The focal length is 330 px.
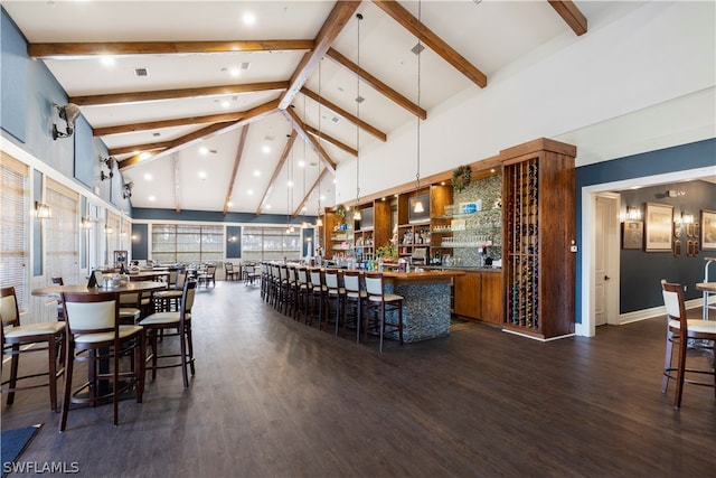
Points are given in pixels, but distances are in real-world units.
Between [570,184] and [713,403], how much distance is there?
3.31 metres

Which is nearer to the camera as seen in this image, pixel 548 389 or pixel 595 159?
pixel 548 389

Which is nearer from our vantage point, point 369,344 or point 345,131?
point 369,344

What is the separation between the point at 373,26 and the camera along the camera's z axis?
574 centimetres

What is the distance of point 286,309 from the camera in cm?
712

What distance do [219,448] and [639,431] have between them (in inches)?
118

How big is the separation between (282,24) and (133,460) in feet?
18.6

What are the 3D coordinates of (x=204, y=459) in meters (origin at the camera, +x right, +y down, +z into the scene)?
(-0.97, 1.39, 2.09)

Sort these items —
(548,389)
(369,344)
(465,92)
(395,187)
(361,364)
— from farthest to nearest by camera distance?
(395,187)
(465,92)
(369,344)
(361,364)
(548,389)

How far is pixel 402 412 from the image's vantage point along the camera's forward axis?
2709mm

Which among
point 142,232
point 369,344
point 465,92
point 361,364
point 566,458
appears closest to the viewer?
point 566,458

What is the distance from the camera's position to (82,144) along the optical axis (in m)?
6.66

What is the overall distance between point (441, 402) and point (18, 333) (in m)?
3.61

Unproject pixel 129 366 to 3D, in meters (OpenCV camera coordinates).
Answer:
(-2.67, 1.49, 3.88)

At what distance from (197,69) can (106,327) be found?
5.09 metres

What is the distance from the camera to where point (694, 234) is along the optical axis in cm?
729

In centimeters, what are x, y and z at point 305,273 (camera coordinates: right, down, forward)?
(-97, 64, 615)

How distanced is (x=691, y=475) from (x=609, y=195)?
4932 mm

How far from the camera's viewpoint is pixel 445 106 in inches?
281

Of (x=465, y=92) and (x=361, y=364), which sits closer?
(x=361, y=364)

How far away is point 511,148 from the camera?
17.4 ft

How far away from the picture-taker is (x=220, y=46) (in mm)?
5117

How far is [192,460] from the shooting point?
2084mm
